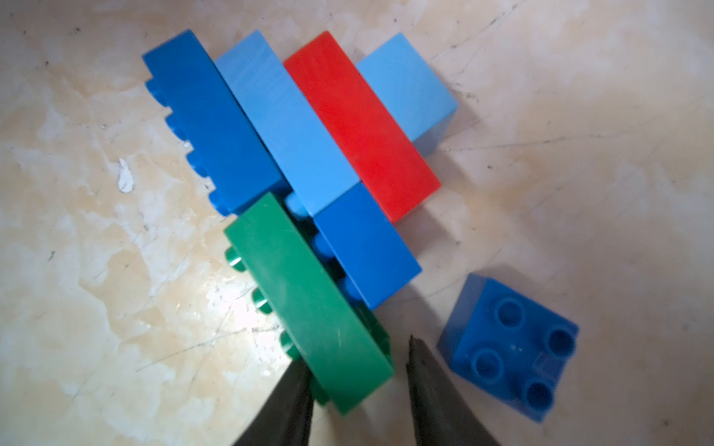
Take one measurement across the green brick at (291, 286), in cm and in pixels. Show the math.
True span ~ 6.6 cm
Edge pixels: (236, 220), (376, 388)
Apparent span = sqrt((376 - 236)**2 + (388 - 220)**2) = 219 px
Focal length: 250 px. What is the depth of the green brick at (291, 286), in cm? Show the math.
Depth = focal length * true span / apparent span = 250 * 6.6 / 219 = 7.5 cm
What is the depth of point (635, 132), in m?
0.107
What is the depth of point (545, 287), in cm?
10.1
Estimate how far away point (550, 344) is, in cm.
7.9
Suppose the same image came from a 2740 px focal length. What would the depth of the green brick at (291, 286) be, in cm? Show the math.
Depth = focal length * true span / apparent span = 2740 * 6.6 / 219 = 82.6 cm
